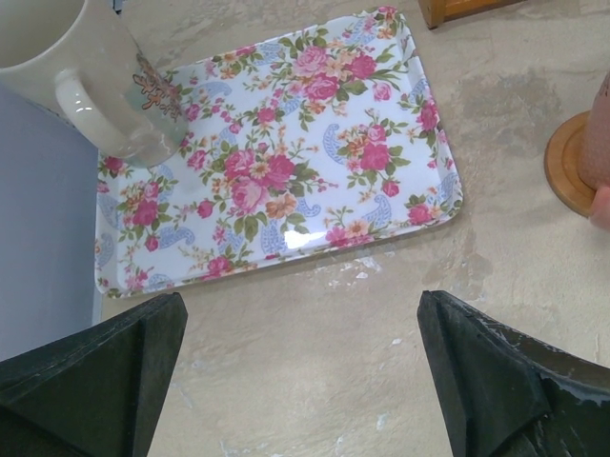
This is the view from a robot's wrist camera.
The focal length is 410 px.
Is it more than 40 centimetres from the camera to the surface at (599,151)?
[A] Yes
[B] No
B
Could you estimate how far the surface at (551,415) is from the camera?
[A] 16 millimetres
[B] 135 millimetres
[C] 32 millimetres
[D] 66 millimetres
D
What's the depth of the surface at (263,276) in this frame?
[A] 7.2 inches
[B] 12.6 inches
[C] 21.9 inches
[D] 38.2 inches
B
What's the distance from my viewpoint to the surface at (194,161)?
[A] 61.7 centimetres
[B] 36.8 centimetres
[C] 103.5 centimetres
B
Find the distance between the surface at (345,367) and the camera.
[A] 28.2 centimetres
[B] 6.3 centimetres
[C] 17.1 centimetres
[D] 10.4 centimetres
A
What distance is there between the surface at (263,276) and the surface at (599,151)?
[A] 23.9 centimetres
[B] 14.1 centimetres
A
